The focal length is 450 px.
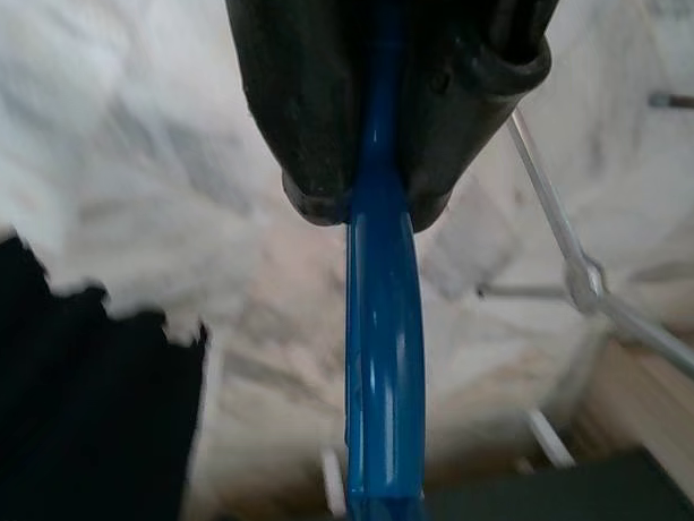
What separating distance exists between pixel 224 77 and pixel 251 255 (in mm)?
319

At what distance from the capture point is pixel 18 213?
0.762 meters

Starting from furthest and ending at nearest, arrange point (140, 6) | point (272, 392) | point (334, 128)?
point (272, 392) → point (140, 6) → point (334, 128)

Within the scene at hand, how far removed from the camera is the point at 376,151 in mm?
73

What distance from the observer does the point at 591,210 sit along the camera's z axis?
927 millimetres

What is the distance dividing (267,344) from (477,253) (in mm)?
491

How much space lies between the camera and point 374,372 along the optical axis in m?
0.069

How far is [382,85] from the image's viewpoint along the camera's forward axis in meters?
0.068

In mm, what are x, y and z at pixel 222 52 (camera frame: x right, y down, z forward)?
(-184, -307, 668)

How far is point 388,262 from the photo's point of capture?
0.229 feet

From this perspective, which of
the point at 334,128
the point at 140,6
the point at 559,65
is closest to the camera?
the point at 334,128

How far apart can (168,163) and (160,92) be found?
11.5 cm

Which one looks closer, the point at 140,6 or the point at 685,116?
the point at 140,6

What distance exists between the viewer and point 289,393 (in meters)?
1.078

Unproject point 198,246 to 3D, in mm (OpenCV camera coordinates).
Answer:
(-273, -26, 834)

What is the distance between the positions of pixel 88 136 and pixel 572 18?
803 mm

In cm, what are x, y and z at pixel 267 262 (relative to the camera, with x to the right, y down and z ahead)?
(-15.2, 0.4, 87.2)

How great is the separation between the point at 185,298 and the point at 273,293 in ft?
0.562

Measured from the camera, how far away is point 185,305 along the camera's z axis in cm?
89.3

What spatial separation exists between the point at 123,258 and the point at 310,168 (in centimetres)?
85.6

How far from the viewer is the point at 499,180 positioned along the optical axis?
0.863 m

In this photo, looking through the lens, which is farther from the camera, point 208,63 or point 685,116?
point 685,116

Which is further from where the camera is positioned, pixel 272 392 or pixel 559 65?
pixel 272 392
